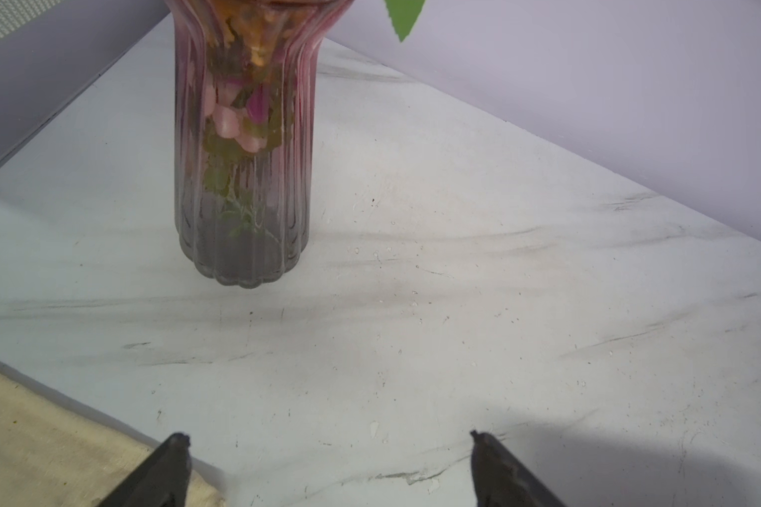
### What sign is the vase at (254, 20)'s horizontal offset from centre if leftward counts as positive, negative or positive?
positive

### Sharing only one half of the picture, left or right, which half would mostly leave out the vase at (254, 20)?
right

